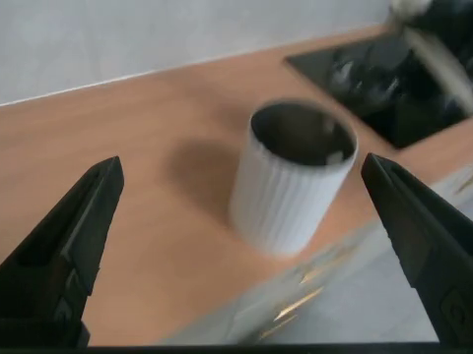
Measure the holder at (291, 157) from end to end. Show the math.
Physical size ≈ 22.8 cm
Edges: (246, 239), (320, 108)
Size in pixels = √((320 − 246)² + (239 − 108)²) = 150 px
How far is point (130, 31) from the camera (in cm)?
70.2
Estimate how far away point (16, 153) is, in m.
0.61
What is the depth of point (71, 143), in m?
0.65
